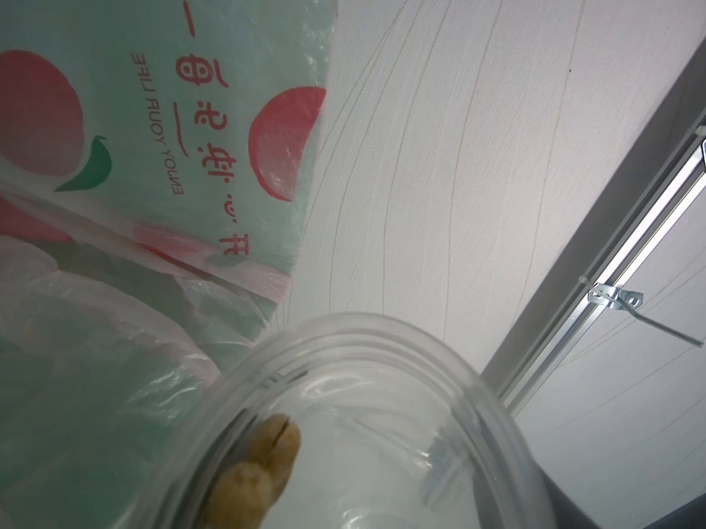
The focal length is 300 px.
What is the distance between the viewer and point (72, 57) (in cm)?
13.6

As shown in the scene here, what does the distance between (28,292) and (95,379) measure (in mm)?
47

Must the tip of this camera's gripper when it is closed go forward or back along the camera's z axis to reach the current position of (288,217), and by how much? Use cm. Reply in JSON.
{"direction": "forward", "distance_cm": 8.1}

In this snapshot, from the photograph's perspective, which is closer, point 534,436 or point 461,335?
point 461,335

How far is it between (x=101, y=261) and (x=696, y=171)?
1.627 ft

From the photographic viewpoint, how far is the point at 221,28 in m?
0.129

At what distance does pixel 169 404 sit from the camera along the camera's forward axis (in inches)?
5.64

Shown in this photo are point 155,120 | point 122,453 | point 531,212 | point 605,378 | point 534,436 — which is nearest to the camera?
point 122,453

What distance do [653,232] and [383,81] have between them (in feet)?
1.189

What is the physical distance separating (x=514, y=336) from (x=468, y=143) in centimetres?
29.0

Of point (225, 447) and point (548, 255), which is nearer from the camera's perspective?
point (225, 447)

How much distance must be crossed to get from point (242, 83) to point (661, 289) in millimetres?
532

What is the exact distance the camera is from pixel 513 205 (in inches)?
15.91

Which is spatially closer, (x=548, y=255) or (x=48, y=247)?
(x=48, y=247)

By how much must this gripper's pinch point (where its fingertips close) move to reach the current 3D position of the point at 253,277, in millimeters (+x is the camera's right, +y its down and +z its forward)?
(-64, -41, 91)

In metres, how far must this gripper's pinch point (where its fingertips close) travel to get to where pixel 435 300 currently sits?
0.424

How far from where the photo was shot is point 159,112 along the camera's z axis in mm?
149

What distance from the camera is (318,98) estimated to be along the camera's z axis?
0.143 m

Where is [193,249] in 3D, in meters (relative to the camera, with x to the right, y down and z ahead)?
(-0.093, -0.008, 0.176)

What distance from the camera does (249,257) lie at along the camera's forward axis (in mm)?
188

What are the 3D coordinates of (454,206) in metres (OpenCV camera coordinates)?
(0.150, -0.079, 0.432)

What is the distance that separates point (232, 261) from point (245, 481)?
130 mm

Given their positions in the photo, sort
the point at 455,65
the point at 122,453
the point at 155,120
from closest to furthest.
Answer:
the point at 122,453 < the point at 155,120 < the point at 455,65

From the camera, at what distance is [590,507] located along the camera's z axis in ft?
1.858

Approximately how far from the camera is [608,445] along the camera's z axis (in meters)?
0.500

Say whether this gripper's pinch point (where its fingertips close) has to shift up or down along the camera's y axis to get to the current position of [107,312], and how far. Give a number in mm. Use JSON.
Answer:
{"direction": "up", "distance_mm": 28}

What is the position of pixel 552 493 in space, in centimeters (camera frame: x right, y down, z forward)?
(4.4, 4.7, 6.6)
